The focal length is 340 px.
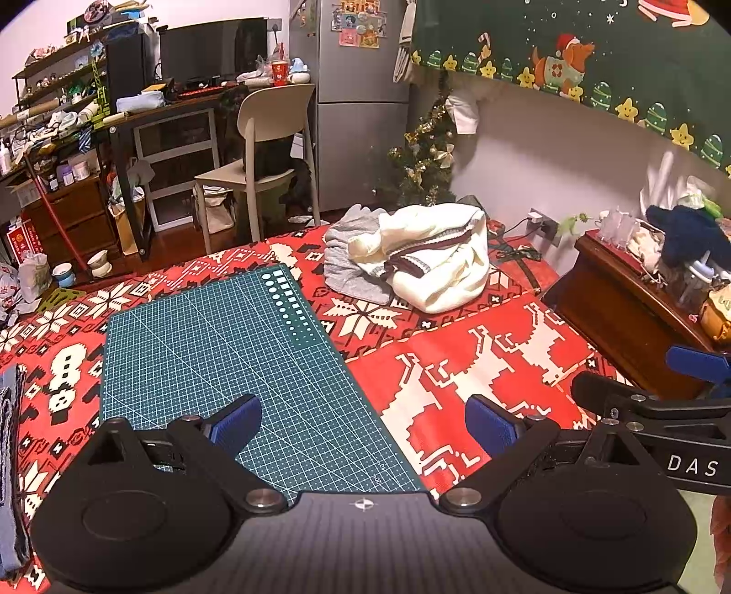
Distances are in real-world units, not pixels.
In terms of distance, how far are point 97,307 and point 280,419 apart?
390mm

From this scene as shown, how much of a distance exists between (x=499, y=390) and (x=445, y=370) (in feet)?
0.215

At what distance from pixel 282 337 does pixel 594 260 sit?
71.3 centimetres

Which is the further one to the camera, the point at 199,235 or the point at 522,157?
the point at 199,235

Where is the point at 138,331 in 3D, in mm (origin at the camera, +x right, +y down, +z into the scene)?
(-313, 16, 396)

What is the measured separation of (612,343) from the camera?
684mm

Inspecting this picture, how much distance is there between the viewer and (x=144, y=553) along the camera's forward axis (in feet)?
0.123

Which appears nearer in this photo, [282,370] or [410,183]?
[282,370]

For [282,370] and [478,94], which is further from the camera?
[478,94]

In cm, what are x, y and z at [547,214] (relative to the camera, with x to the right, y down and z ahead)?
(70.5, -40.6, 113.5)

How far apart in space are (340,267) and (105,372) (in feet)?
1.161

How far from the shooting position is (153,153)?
1.396m

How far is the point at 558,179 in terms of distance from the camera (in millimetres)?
1029

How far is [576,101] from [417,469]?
1.051 m

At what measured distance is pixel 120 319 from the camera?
411 mm

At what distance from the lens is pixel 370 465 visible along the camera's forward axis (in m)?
0.286

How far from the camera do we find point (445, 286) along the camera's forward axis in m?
0.435

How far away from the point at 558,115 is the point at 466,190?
2.115ft

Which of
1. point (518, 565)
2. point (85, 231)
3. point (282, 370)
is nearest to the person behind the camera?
point (518, 565)

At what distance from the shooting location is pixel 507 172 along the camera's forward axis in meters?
1.239

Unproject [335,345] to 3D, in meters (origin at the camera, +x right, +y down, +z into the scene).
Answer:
(-0.035, 0.030, 0.400)

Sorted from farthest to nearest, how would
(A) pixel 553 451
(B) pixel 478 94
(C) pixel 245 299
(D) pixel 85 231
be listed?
(D) pixel 85 231, (B) pixel 478 94, (C) pixel 245 299, (A) pixel 553 451

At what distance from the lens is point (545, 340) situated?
0.411 meters
